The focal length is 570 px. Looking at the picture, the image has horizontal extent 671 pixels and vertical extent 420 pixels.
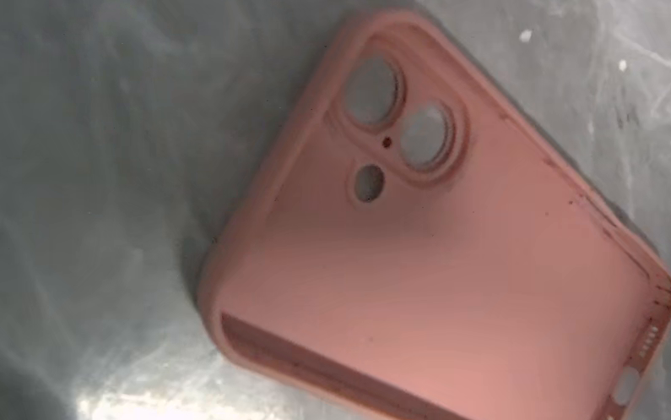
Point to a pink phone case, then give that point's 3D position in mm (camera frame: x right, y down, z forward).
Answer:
(432,260), at (24, 12, 139)

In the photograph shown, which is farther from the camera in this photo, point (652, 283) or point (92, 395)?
point (652, 283)

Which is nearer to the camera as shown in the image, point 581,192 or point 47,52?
point 47,52

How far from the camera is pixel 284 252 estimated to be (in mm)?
118

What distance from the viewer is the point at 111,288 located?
0.107 metres

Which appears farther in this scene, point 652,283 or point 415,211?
point 652,283

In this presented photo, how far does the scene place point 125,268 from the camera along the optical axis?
0.107 metres

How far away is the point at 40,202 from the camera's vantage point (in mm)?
98

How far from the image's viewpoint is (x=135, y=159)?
104 millimetres

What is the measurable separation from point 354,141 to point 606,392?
13.1 cm

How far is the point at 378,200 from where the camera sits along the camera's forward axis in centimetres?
12.7

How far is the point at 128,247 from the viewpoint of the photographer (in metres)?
0.107

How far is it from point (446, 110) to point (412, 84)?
1.2 centimetres

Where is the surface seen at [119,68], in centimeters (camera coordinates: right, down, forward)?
(-3.7, -2.3, 9.9)

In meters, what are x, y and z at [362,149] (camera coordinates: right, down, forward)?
(0.006, -0.012, 0.122)

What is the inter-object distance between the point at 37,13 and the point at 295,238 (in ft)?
0.192

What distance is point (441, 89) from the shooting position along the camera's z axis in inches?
5.07

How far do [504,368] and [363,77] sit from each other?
3.58 inches
